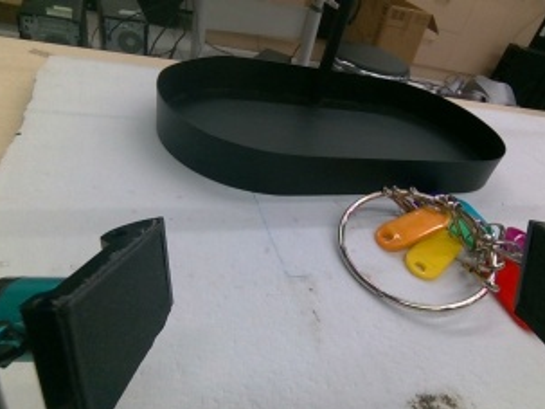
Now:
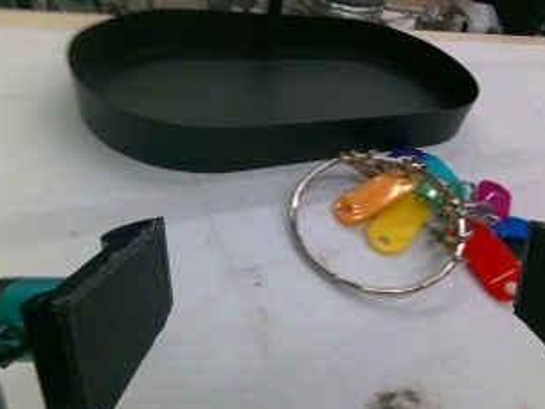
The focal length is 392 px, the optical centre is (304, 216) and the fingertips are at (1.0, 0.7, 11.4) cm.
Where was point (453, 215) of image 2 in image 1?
[485, 248]
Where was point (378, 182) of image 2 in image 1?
[416, 216]
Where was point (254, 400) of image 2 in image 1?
[309, 385]
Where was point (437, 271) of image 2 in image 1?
[470, 295]
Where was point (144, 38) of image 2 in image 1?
[214, 78]
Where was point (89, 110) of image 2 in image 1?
[166, 129]
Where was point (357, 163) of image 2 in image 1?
[398, 197]
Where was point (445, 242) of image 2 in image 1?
[477, 272]
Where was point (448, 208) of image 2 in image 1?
[481, 242]
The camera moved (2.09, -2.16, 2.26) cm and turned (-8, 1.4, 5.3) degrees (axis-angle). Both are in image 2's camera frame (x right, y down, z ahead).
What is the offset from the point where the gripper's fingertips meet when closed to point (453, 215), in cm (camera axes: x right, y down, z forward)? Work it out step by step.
Match in image 1: (485, 248)
Lens distortion: small
Without the rotation = (485, 248) rotated by (8, -1.4, -5.3) degrees = (473, 177)
Disparity in y = 177 - 215 = -38 px
Pixels from centre = 177 - 216 = -39 px
Depth = (focal length * move down - pixels from centre * move ahead) / disparity = (392 * (-2.16) - (-39) * 2.26) / (-38) = (-846.72 - (-88.14)) / (-38) = -758.58 / (-38) = 20.0 cm
Right of the camera = (x - centre x) * depth / focal length = (453 - 304) * 20.0 / 392 = 7.6 cm
Down from the camera = (y - centre y) * depth / focal length = (215 - 216) * 20.0 / 392 = -0.1 cm
From the fingertips = (right, down, depth) - fingertips = (7.6, -0.1, 20.0) - (1.0, 0.7, 11.4) = (6.6, -0.8, 8.6) cm
Between the fingers? no
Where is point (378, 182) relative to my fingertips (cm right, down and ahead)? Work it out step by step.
Match in image 1: (416, 216)
Lens distortion: small
Without the rotation = (416, 216) rotated by (8, -1.4, -5.3) degrees = (404, 151)
Disparity in y = 151 - 182 = -31 px
Pixels from centre = 151 - 216 = -65 px
Depth = (focal length * move down - pixels from centre * move ahead) / disparity = (392 * (-2.16) - (-65) * 2.26) / (-31) = (-846.72 - (-146.9)) / (-31) = -699.82 / (-31) = 22.6 cm
Right of the camera = (x - centre x) * depth / focal length = (378 - 304) * 22.6 / 392 = 4.3 cm
Down from the camera = (y - centre y) * depth / focal length = (182 - 216) * 22.6 / 392 = -2.0 cm
From the fingertips = (right, down, depth) - fingertips = (4.3, -2.0, 22.6) - (1.0, 0.7, 11.4) = (3.3, -2.7, 11.2) cm
Between the fingers? no
